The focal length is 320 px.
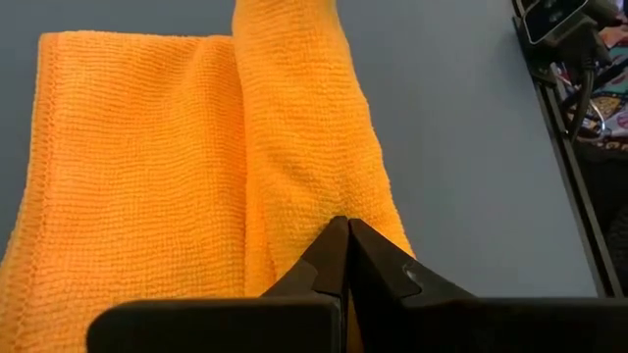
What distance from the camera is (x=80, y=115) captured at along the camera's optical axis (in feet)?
0.385

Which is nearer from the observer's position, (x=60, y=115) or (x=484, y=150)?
(x=60, y=115)

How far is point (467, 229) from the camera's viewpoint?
0.464 ft

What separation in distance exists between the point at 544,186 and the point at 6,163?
23.9 centimetres

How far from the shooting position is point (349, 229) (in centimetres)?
9.6

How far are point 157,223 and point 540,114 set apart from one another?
0.233m

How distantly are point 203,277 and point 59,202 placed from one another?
2.13 inches

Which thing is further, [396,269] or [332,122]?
[332,122]

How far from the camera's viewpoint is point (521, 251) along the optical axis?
146 millimetres

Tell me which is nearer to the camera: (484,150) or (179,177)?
(179,177)

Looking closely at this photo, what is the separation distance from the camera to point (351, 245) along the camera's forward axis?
89 mm

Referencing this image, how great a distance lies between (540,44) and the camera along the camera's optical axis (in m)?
0.233

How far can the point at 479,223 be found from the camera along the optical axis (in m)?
0.146

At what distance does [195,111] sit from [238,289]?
0.073 metres

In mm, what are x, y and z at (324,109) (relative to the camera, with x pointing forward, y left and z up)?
(112, -3, 25)

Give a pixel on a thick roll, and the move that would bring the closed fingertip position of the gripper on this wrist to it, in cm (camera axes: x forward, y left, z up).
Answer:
(305,147), offset (-0.1, 1.4, 3.0)

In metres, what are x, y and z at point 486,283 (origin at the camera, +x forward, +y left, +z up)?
(0.132, -0.071, -0.044)

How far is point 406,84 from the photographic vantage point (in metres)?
0.175
